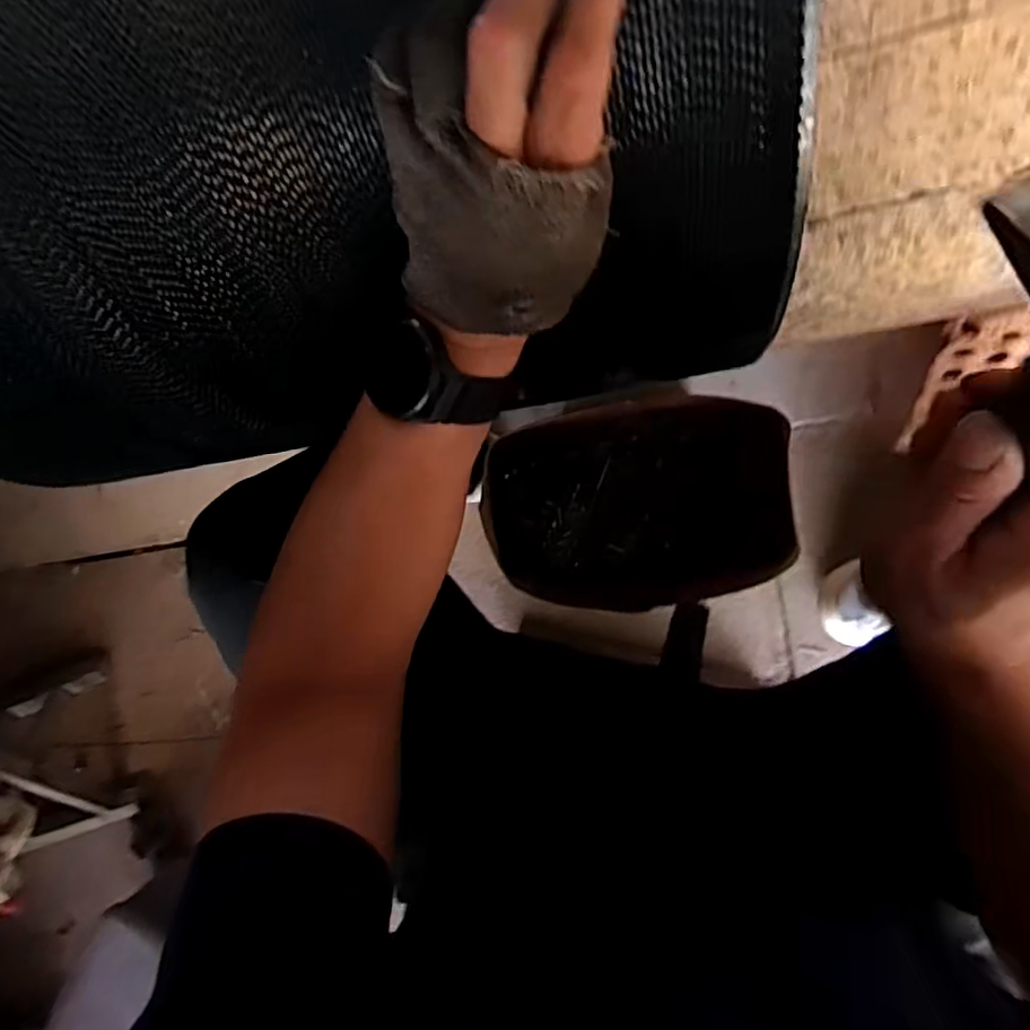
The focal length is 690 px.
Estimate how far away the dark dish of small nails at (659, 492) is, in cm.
47.2
